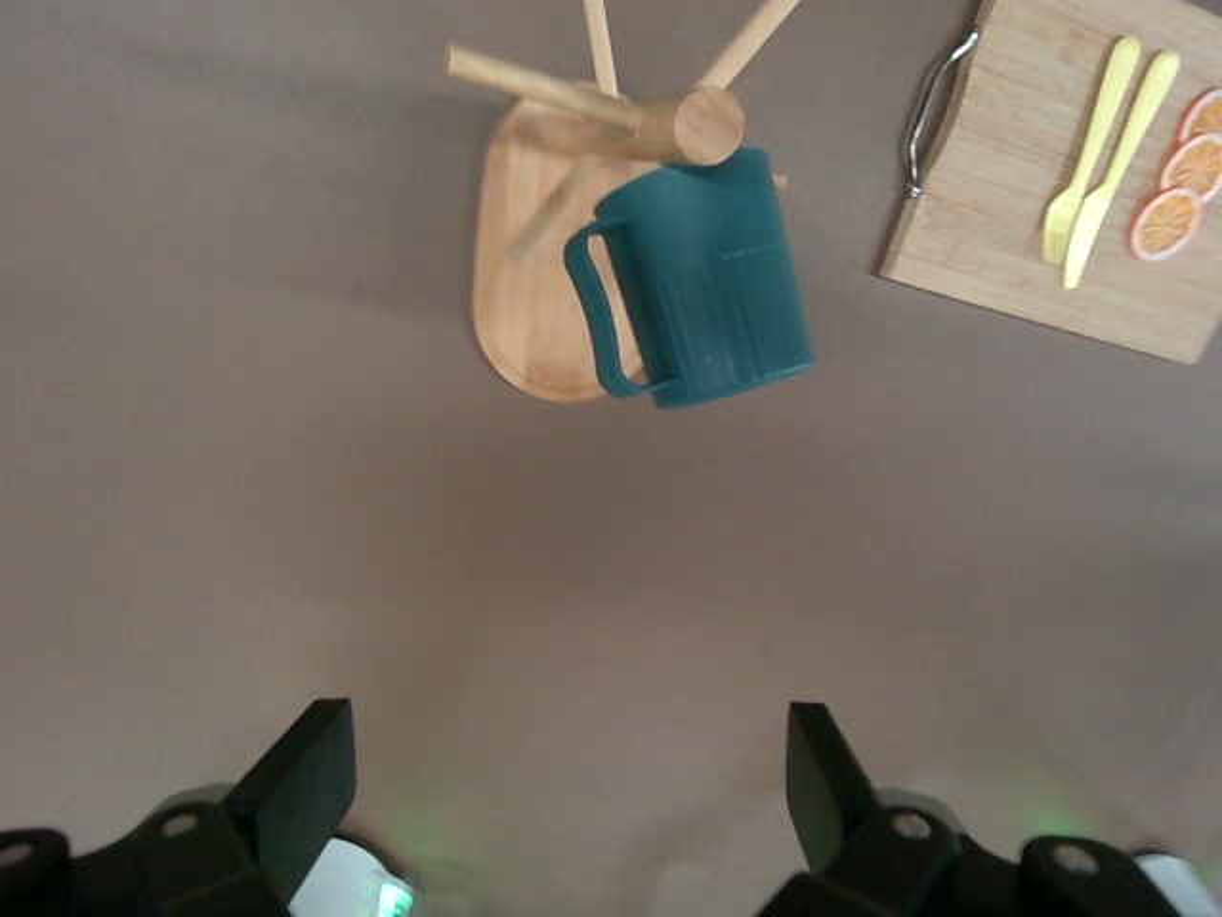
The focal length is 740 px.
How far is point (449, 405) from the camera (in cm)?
56.3
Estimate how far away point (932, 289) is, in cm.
58.5
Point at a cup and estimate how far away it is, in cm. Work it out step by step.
Position in the image: (694, 234)
Opposite edges: (657, 170), (712, 401)
Span in the image = √((712 − 657)² + (401 − 170)²) = 237 px
Physical span ≈ 9.7 cm
Distance from the camera = focal length × physical span ÷ span in the image = 740 × 9.7 ÷ 237 = 30.3 cm
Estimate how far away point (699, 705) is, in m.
0.727
